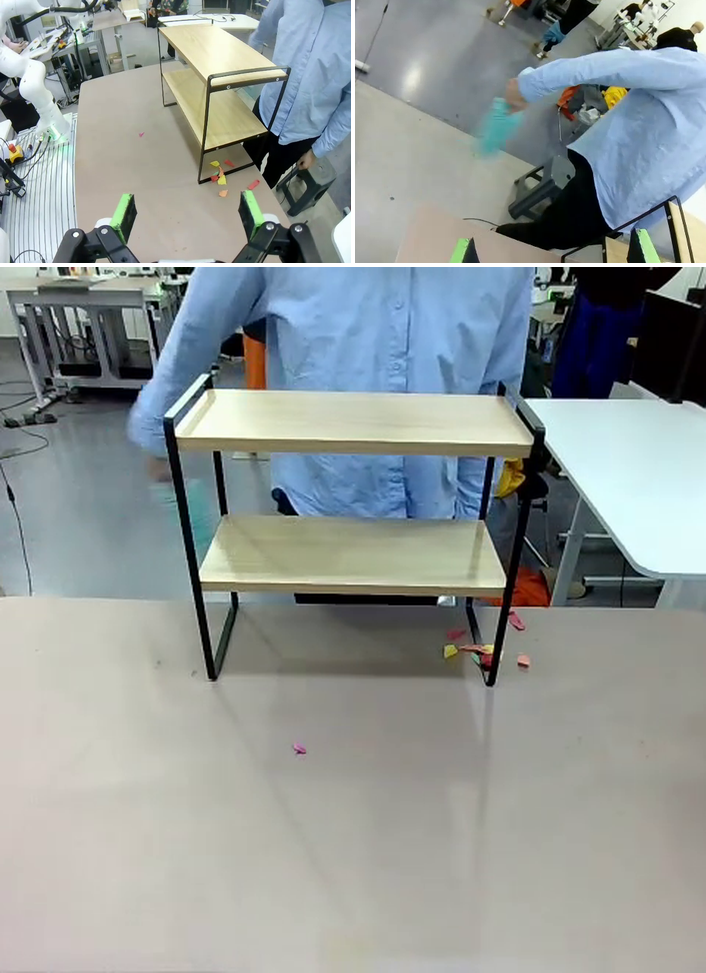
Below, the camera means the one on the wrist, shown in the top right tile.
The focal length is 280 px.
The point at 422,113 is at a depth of 1.90 m.
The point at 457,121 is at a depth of 2.07 m.
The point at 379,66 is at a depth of 1.95 m.
